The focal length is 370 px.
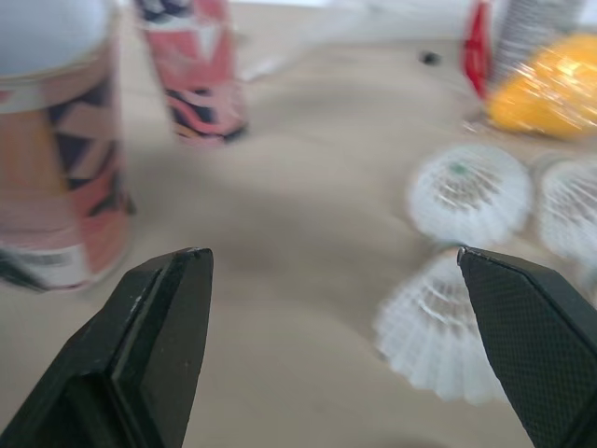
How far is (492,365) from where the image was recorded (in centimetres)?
8.5

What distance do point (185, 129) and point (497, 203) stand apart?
0.756 ft

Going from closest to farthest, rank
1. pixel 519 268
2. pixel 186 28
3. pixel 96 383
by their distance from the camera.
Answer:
pixel 96 383
pixel 519 268
pixel 186 28

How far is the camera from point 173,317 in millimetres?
68

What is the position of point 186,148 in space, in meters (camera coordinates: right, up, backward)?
(-0.096, 0.064, -0.310)

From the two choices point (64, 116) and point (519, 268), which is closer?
point (519, 268)

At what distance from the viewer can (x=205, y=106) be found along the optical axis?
0.922ft

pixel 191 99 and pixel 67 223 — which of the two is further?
pixel 191 99

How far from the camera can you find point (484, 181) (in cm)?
21.4

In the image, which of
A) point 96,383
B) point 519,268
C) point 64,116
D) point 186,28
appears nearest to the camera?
point 96,383

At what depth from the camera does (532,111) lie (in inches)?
10.93

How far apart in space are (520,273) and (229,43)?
0.261m

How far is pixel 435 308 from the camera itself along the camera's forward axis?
17.5 centimetres

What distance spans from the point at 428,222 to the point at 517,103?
0.147 m

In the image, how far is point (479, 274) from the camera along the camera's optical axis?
91 mm

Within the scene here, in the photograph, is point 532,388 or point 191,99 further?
point 191,99

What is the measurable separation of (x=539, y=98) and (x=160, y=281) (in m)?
0.309

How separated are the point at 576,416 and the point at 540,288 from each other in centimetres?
2.2

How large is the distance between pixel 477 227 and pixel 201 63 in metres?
0.213

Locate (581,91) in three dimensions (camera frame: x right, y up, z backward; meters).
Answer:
(0.202, 0.095, -0.260)

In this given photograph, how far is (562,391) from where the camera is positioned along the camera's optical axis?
2.43 inches

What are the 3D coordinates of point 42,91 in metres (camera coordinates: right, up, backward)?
(-0.093, 0.048, -0.132)

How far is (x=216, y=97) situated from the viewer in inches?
11.08
